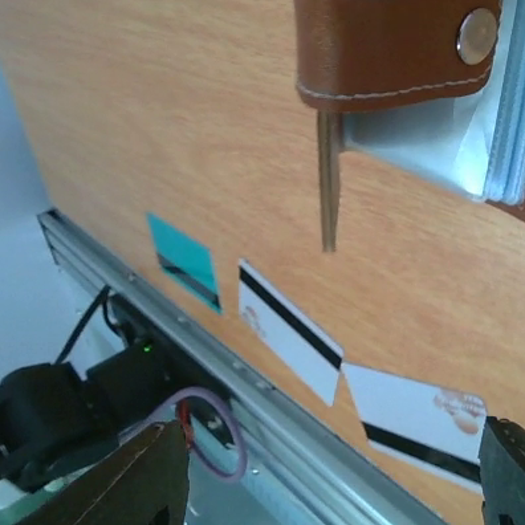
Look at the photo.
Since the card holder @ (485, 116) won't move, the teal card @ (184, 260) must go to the right in the image to meet it.
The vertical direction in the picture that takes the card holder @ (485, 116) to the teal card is down.
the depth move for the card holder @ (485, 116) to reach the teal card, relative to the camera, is farther
